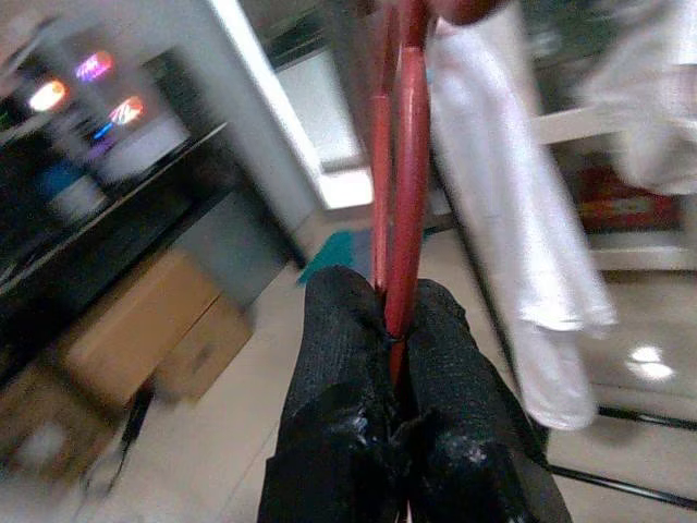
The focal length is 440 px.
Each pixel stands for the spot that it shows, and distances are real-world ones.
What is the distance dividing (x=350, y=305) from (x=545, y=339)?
552 mm

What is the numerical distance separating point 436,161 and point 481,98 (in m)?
0.108

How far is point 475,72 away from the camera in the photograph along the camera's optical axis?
0.464 meters

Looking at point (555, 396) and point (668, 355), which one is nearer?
point (555, 396)

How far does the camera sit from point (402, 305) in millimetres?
70

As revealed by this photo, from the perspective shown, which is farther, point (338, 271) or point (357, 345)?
point (338, 271)

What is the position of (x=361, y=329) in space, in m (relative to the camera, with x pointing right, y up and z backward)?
(0.002, -0.012, -0.072)

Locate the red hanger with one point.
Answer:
(401, 162)

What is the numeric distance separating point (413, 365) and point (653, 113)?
2.010ft

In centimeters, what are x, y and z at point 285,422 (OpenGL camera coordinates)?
(-0.9, -2.4, -6.5)

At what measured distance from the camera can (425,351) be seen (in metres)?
0.067

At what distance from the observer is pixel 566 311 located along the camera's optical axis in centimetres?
51.0

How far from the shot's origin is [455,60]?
478 millimetres

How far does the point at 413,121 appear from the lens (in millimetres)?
63

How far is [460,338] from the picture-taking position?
7.0 cm

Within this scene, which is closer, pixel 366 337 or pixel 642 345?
pixel 366 337

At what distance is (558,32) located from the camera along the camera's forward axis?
2.899 ft

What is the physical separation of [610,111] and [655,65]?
3.03 inches
